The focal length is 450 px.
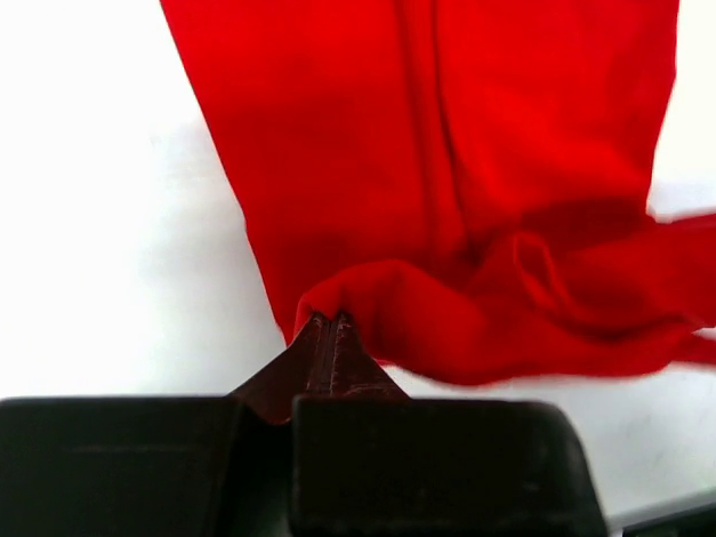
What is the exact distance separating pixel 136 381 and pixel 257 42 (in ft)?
0.57

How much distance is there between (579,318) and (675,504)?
0.968 feet

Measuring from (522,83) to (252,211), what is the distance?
5.26 inches

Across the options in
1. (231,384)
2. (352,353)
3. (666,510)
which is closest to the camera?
(352,353)

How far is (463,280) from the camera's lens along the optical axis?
226 mm

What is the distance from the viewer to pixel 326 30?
0.18 metres

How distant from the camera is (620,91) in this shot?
0.696ft

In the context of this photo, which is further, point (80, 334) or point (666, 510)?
point (666, 510)

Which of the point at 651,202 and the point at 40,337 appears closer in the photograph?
the point at 40,337

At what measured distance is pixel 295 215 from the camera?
20.4 cm

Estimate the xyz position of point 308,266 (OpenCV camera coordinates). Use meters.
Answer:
(-0.023, -0.001, 0.212)

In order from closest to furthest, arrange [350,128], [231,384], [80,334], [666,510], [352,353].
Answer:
[352,353], [350,128], [80,334], [231,384], [666,510]

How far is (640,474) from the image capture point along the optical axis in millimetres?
356

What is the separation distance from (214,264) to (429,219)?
106 millimetres

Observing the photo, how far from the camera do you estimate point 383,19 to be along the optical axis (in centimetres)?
18.0

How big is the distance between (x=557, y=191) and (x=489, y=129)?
0.165ft

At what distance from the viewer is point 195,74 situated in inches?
7.02

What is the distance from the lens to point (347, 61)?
0.18 meters

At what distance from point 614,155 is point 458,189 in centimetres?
8.1

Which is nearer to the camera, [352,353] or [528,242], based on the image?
[352,353]

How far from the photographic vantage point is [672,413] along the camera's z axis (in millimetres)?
332

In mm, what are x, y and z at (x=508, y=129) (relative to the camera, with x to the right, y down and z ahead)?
(69, -63, 205)

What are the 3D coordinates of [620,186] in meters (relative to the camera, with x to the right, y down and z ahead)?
(0.132, -0.041, 0.226)
